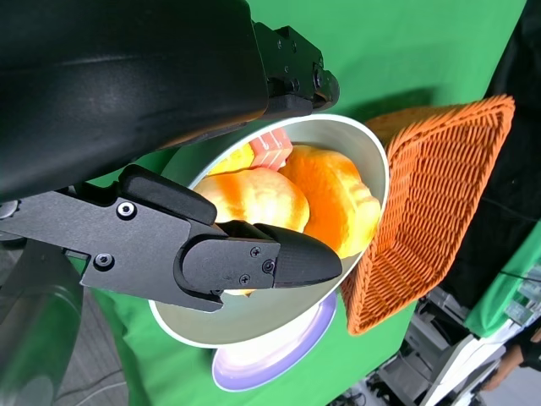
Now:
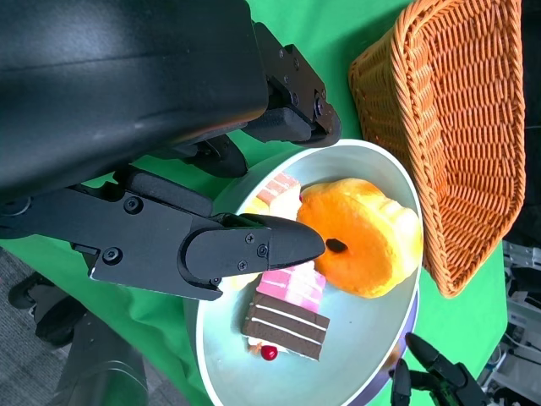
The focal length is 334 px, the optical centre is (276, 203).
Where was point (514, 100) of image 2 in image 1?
[470, 203]
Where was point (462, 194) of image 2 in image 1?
[402, 252]
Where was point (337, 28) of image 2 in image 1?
[353, 96]
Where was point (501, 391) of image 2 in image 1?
[380, 383]
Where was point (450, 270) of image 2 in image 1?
[363, 313]
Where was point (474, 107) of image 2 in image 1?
[439, 193]
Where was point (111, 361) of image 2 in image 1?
[56, 286]
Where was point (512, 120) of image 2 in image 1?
[462, 217]
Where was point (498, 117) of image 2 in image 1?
[453, 209]
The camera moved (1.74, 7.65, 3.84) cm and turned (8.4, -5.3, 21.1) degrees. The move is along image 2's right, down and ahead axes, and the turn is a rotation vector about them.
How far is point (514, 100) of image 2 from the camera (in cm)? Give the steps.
Same point in image 1: (470, 203)
Lens distortion: small
Without the rotation = (470, 203) rotated by (-8.4, 5.3, -21.1) degrees = (507, 173)
Disparity in y = 173 - 100 = 73 px
Pixels from centre = 173 - 203 = -30 px
Depth = (focal length · move down - pixels from centre · move ahead) / disparity = (334 · 7.65 - (-30) · 3.84) / 73 = (2555.1 - (-115.2)) / 73 = 2670.3 / 73 = 36.6 cm
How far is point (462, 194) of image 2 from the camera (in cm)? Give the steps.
Same point in image 1: (402, 252)
Lens distortion: small
Without the rotation = (402, 252) rotated by (-8.4, 5.3, -21.1) degrees = (461, 247)
Disparity in y = 247 - 194 = 53 px
Pixels from centre = 247 - 203 = 44 px
Depth = (focal length · move down - pixels from centre · move ahead) / disparity = (334 · 7.65 - 44 · 3.84) / 53 = (2555.1 - 168.96) / 53 = 2386.14 / 53 = 45.0 cm
